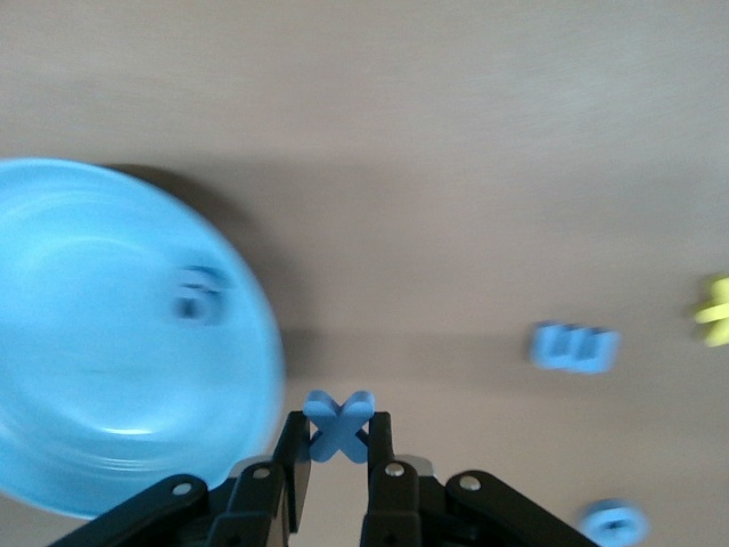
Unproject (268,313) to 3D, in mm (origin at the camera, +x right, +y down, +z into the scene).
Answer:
(-53, 21, 237)

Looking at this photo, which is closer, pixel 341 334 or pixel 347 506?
pixel 341 334

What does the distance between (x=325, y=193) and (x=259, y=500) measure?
0.148 metres

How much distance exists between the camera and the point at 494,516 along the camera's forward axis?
0.314 ft

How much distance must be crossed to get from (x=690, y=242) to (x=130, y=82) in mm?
285

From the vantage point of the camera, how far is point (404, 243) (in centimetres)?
22.4

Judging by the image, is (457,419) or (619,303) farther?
(457,419)

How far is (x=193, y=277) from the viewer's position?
22.0 cm

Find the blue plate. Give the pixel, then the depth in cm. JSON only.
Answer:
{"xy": [103, 388], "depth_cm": 24.5}

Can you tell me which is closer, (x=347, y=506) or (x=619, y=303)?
(x=619, y=303)

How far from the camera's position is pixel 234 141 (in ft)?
0.696

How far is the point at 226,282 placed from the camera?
0.222m

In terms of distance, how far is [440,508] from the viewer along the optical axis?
0.108m

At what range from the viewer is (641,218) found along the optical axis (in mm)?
217

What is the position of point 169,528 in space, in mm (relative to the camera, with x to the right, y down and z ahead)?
(-45, 58, 100)

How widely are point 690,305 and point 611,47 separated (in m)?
0.137

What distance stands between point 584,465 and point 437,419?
9.4 centimetres

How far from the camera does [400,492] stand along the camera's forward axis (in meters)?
0.106
